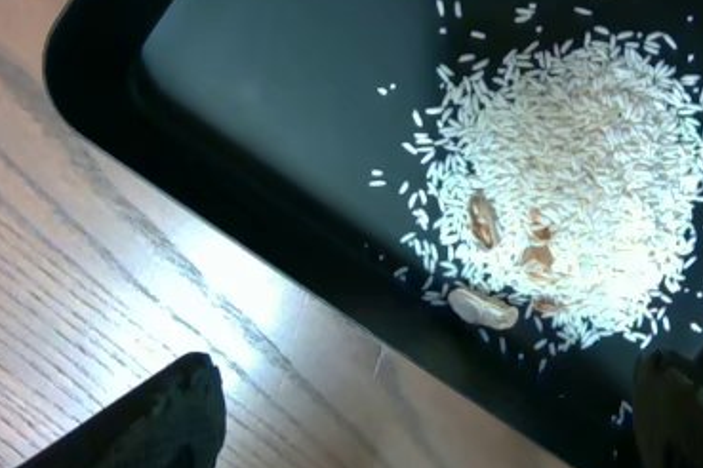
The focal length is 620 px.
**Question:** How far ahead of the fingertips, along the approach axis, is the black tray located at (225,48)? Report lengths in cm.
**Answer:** Roughly 15.3 centimetres.

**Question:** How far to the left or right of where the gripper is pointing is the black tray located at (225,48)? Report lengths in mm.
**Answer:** Left by 73 millimetres.

